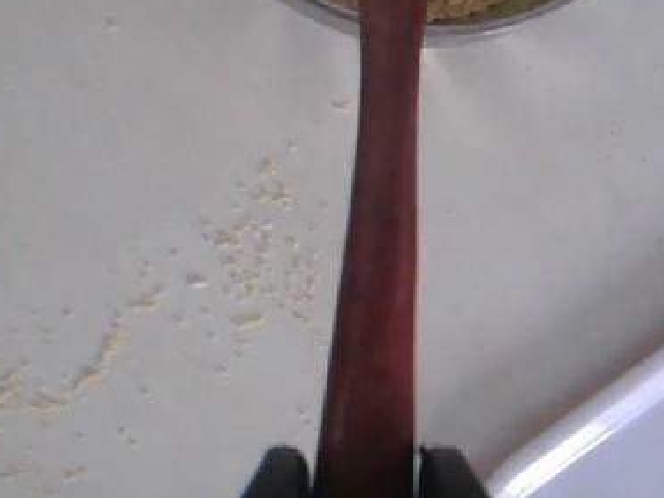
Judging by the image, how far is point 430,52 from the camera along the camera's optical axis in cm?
28.0

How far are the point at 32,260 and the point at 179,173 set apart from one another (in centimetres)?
5.1

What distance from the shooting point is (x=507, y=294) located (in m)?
0.288

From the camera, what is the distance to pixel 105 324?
0.272m

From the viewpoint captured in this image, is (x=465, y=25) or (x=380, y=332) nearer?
(x=380, y=332)

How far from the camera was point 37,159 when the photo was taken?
0.266m

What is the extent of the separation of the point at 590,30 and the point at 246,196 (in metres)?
0.125

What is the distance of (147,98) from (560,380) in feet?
0.534

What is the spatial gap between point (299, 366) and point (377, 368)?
0.177m

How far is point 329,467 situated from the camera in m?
0.104

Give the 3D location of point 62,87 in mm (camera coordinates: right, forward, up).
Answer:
(-80, 266, 48)

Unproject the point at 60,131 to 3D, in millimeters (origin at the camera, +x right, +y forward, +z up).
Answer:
(-81, 267, 35)

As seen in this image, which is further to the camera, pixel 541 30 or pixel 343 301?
pixel 541 30

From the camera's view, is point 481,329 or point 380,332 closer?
point 380,332

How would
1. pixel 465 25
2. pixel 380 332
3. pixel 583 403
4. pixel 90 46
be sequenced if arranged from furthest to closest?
pixel 583 403, pixel 90 46, pixel 465 25, pixel 380 332

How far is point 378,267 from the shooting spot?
10.9cm

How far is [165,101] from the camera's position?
27.0 centimetres

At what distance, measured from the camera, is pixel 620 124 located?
29.0 cm

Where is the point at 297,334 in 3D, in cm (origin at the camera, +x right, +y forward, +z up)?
(-1.1, 28.0, -2.8)

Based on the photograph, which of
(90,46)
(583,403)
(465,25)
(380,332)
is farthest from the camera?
(583,403)

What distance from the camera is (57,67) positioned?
0.265m

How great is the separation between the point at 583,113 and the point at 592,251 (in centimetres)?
4.6

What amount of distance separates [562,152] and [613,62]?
0.034 m
